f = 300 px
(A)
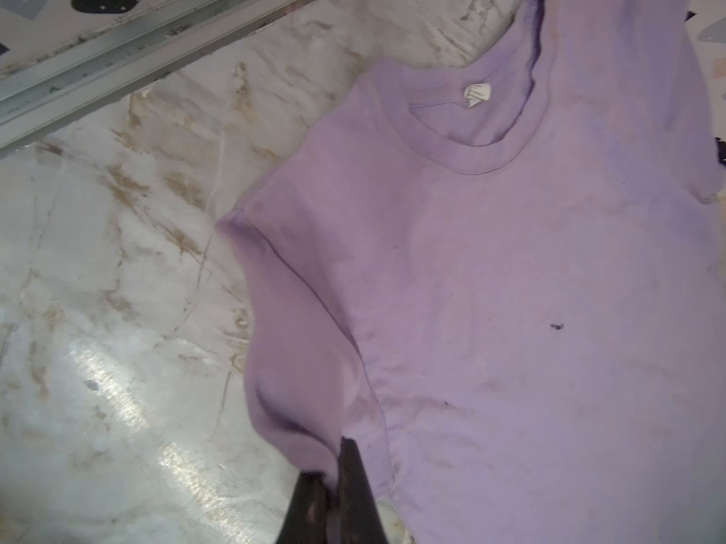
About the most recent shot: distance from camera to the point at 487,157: 10.4 in
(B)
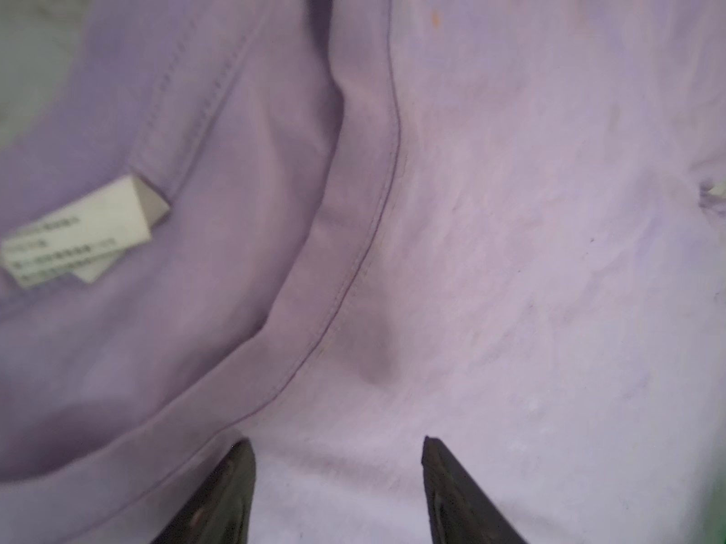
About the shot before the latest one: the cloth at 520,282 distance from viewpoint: 11.1 in
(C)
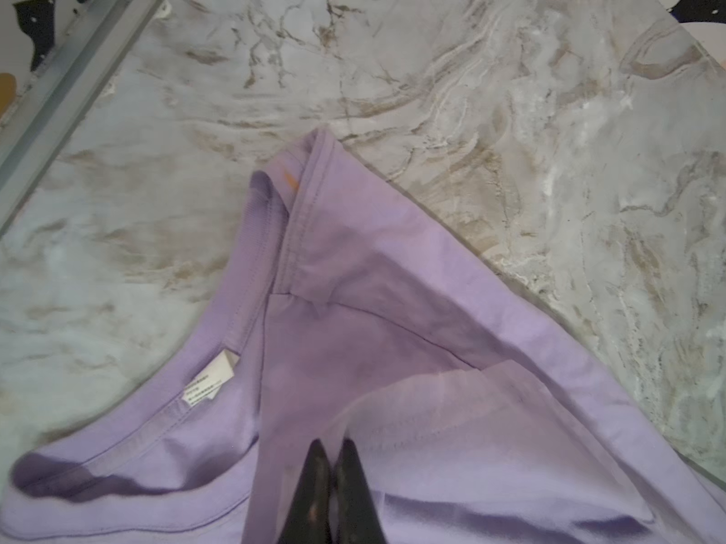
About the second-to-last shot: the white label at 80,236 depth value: 2.6 in
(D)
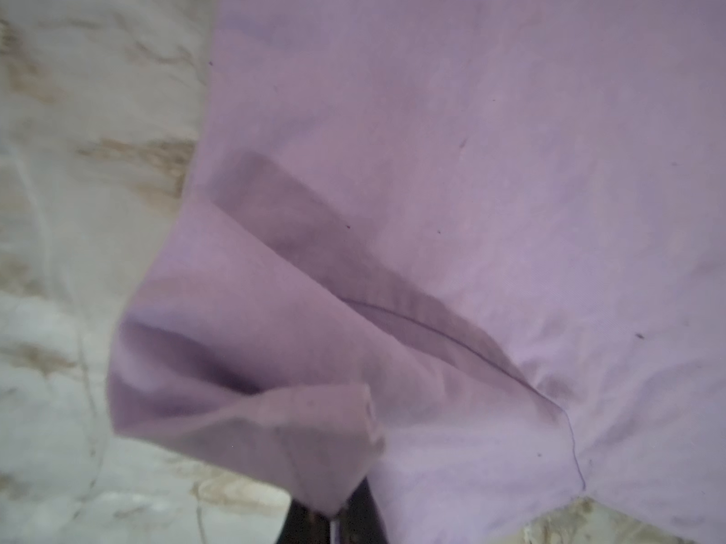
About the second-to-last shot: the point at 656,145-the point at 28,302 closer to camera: The point at 28,302
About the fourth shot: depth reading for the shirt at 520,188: 5.5 in
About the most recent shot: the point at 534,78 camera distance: 5.4 in
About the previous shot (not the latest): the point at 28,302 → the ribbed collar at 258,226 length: 4.6 in
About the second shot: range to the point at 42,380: 2.6 in
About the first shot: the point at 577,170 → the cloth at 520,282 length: 4.4 in
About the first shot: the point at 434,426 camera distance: 9.8 in
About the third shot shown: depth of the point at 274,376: 6.2 in
